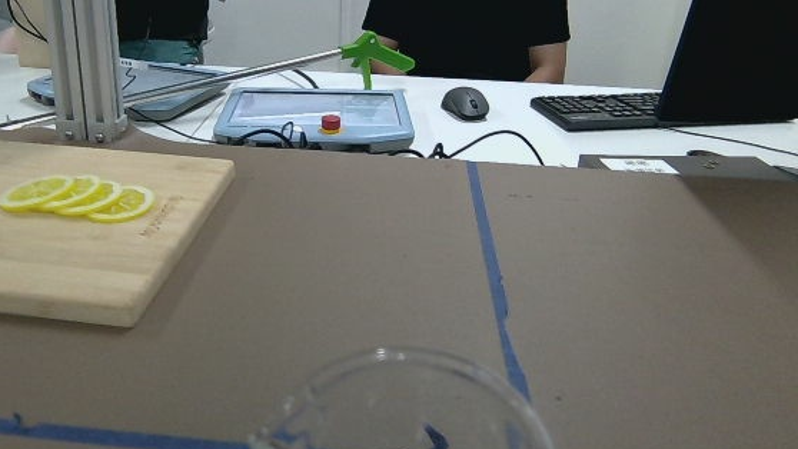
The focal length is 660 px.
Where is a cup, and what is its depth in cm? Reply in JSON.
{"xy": [386, 413], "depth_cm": 32.7}
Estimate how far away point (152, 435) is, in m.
0.34
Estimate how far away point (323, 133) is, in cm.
95.5
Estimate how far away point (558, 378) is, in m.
0.39
